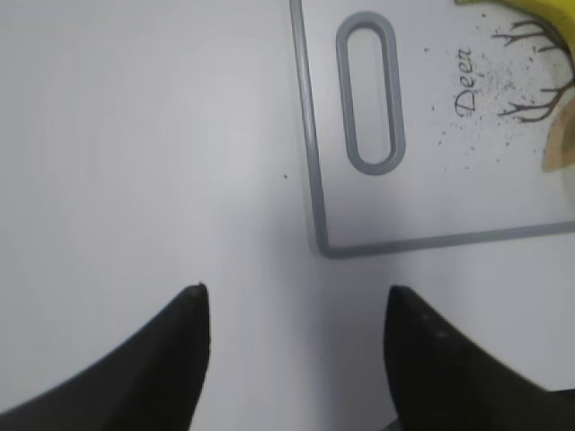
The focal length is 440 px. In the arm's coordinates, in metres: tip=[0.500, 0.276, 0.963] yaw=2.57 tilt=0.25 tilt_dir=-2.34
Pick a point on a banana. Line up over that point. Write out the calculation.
Banana: at (558, 13)
Where the gripper would land: (280, 216)
Gap right in the picture ≈ 0.172 m
Gap up in the picture ≈ 0.133 m
Picture right, in the arm's axes = (cos(yaw), sin(yaw)) = (cos(2.57), sin(2.57)) = (-0.841, 0.541)
Picture up, in the arm's axes = (-sin(yaw), cos(yaw)) = (-0.541, -0.841)
Move = gap right × picture right + gap up × picture up = 0.172 × (-0.841, 0.541) + 0.133 × (-0.541, -0.841) = (-0.217, -0.019) m
Target = tip + move = (0.500, 0.276) + (-0.217, -0.019) = (0.283, 0.257) m
Length of the move = √((-0.217)² + (-0.019)²) = 0.218 m
Already lined up (within 0.02 m)? 0.218 ≥ 0.02, so no
